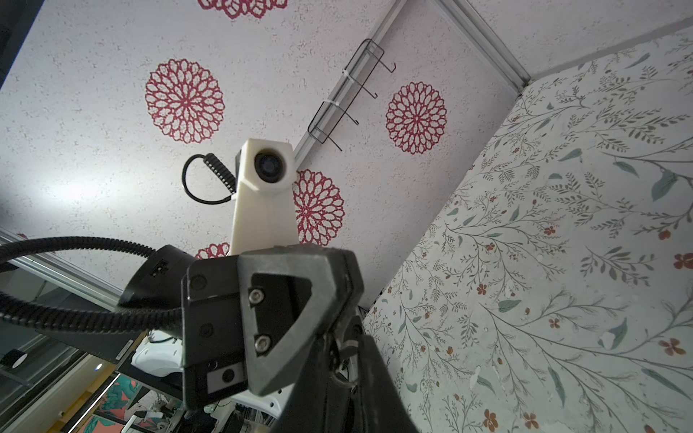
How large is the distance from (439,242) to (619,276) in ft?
0.983

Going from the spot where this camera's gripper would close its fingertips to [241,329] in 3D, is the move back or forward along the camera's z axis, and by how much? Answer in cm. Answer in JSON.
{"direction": "forward", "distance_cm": 4.0}

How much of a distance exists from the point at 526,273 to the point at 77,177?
2.942 feet

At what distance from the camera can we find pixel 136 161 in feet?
1.825

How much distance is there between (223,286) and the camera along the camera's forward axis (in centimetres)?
13.3

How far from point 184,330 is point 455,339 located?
39.3 centimetres

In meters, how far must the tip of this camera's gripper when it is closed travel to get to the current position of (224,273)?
0.080

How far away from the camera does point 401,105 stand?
2.076 feet

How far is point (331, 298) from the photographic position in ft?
0.278

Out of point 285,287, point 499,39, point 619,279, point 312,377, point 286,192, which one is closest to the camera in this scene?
point 312,377

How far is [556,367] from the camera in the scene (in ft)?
0.871

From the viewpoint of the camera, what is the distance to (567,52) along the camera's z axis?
1.712 feet

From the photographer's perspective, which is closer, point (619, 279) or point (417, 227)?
point (619, 279)

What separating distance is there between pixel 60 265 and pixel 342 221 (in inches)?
26.99

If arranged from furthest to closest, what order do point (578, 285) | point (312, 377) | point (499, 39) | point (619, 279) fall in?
1. point (499, 39)
2. point (578, 285)
3. point (619, 279)
4. point (312, 377)

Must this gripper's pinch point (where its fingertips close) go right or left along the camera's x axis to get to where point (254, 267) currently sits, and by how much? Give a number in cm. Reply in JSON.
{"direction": "left", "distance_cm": 4.5}

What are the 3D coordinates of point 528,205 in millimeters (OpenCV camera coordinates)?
(310, -9, 406)

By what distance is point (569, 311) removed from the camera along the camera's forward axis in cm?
28.3

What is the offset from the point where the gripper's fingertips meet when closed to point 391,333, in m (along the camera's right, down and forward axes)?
(0.102, 0.196, 0.423)

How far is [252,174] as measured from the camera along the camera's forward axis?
0.527 feet

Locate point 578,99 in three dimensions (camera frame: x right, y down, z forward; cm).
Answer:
(42.5, -19.0, 43.9)

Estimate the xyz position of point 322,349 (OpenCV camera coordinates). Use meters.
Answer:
(-0.007, 0.044, 0.082)

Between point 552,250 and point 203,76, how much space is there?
2.383 feet

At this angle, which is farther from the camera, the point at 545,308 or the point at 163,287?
the point at 545,308

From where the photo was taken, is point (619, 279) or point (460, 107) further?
point (460, 107)

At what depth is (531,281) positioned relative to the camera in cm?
33.7

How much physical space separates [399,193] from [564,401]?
0.490 meters
